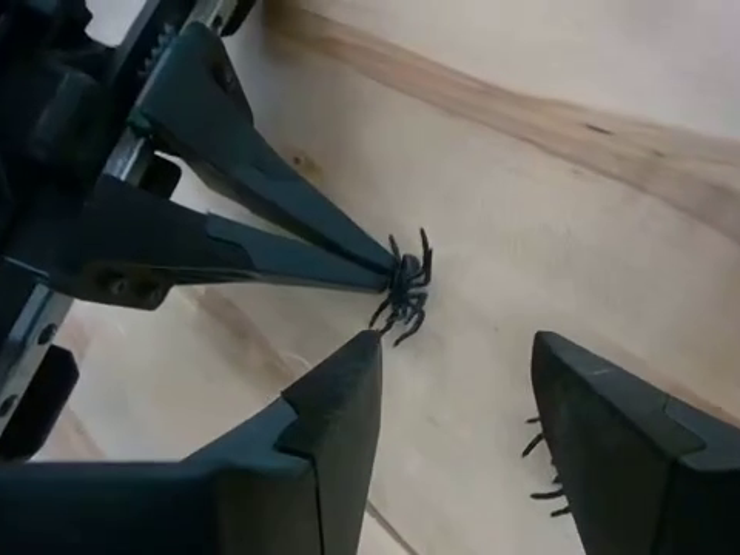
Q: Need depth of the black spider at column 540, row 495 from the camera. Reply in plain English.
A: The black spider at column 540, row 495 sits 130 millimetres from the camera.
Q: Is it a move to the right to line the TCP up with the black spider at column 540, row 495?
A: yep
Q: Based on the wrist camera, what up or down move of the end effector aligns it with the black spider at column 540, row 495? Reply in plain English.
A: In the end effector frame, the vertical misalignment between the approach axis and the black spider at column 540, row 495 is 44 millimetres down.
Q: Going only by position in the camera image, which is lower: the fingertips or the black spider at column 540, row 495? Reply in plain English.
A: In the camera image, the black spider at column 540, row 495 appears lower than the fingertips.
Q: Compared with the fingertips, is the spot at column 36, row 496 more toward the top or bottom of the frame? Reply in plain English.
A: The spot at column 36, row 496 is closer to the bottom edge than the fingertips.
